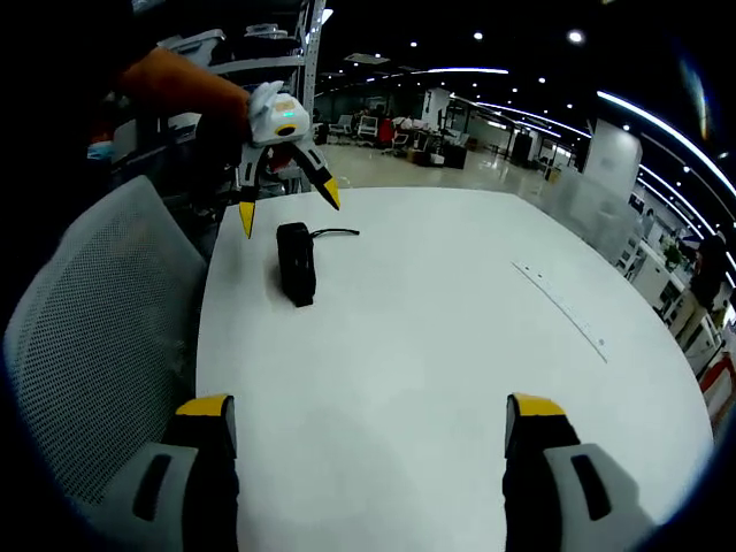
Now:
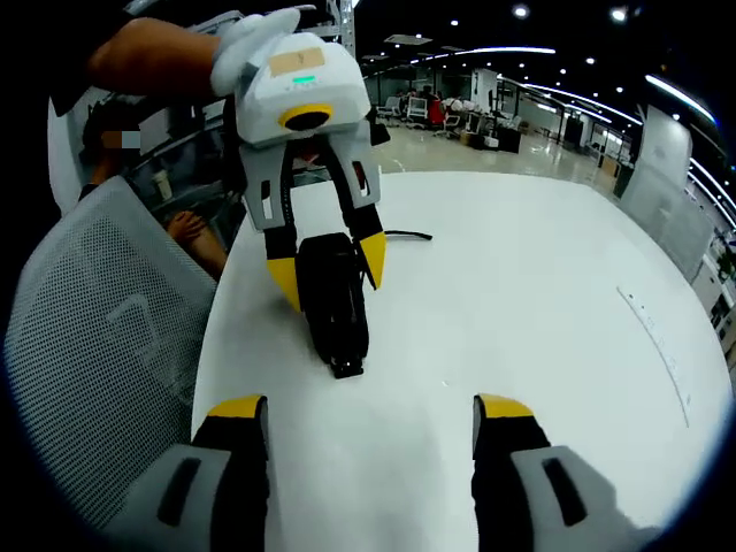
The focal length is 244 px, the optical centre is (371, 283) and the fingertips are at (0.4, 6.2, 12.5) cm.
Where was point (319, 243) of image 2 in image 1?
[288, 226]
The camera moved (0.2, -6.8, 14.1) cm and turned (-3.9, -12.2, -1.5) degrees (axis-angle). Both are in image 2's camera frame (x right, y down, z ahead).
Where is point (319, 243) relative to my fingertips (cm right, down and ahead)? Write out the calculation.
Match in image 1: (288, 226)
Lens distortion: too large to triangulate
Depth by eye: about 17.3 cm
Right of the camera: about -3.8 cm
Down from the camera: about -3.0 cm
Offset = (right, down, depth) - fingertips = (-3.8, -3.0, 17.3) - (0.4, 6.2, 12.5) = (-4.2, -9.2, 4.8) cm
If I closed now, would that point be between the fingertips? no
